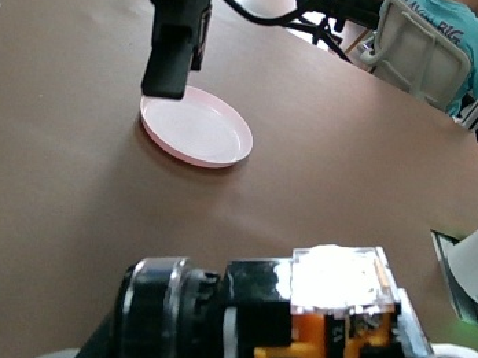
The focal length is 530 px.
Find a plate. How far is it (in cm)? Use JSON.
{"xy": [199, 129], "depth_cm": 86.0}
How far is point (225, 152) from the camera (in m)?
0.846
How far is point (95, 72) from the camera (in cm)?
85.7
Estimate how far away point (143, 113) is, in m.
0.806
